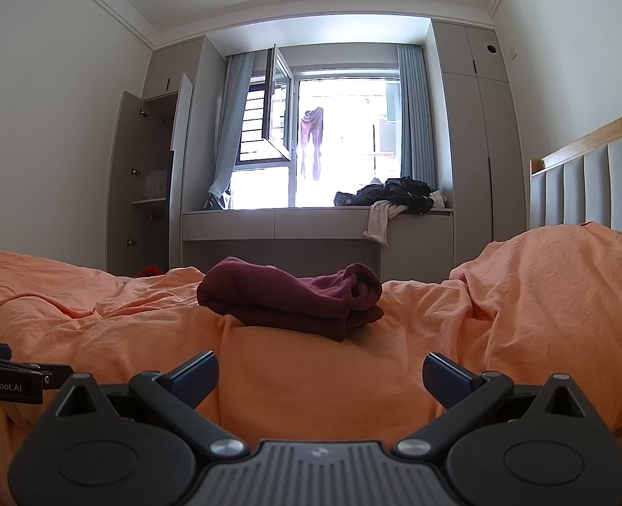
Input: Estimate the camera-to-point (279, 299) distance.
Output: 0.35 m
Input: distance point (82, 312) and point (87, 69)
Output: 2.12 m
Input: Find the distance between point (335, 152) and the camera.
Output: 2.80 m
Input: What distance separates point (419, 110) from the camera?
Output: 2.35 m
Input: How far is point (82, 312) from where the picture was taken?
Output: 0.52 m
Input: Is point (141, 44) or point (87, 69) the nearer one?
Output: point (87, 69)
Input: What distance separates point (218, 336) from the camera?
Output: 0.30 m
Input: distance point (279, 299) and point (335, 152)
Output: 2.65 m
